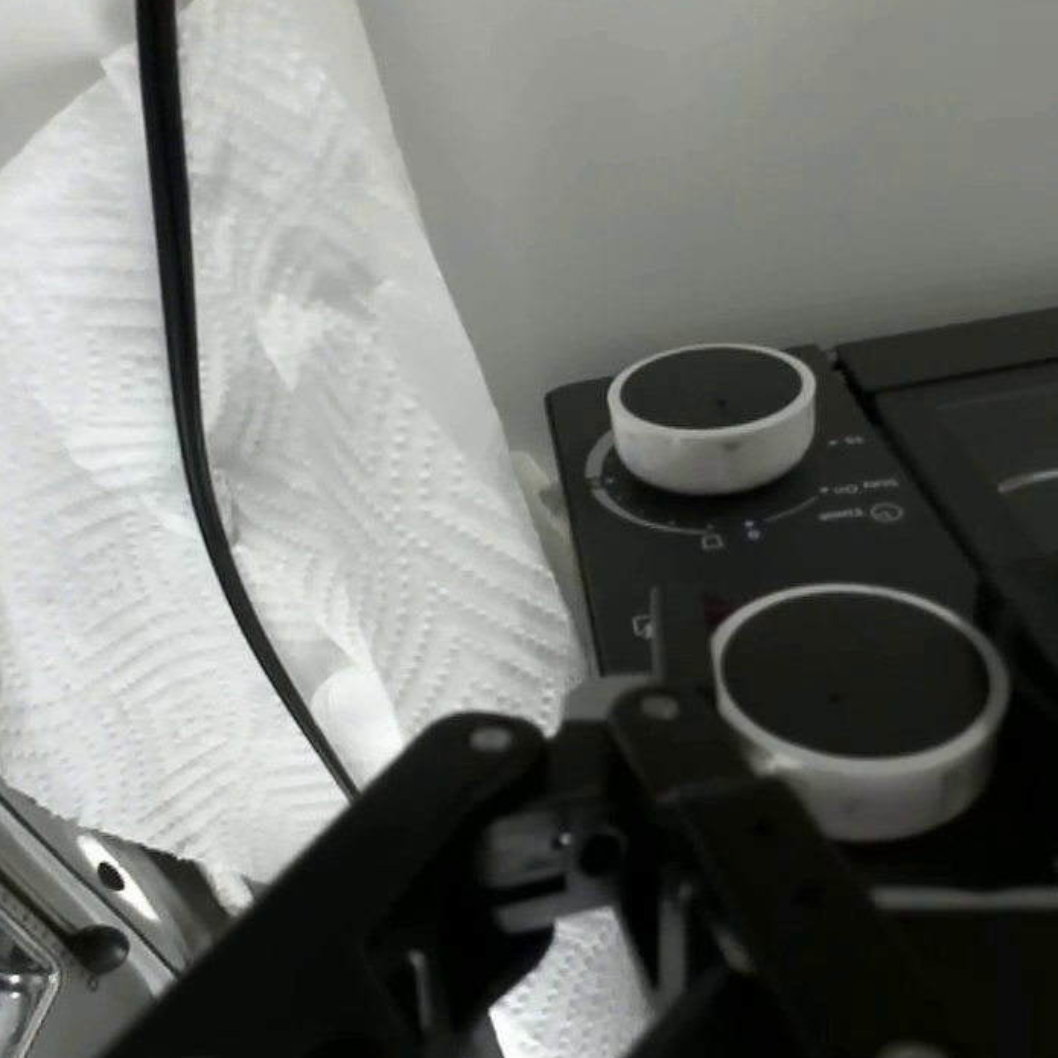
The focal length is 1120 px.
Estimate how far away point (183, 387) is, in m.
0.269
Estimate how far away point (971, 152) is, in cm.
28.9
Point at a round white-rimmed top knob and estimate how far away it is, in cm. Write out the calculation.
Pixel: (710, 399)
Endpoints: (611, 419), (813, 419)
Size in pixels = 813 − 611 = 202 px
Actual size ≈ 4.0 cm
Depth = focal length × actual size / size in pixels = 1120 × 4.0 / 202 = 22.2 cm
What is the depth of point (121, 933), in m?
0.296
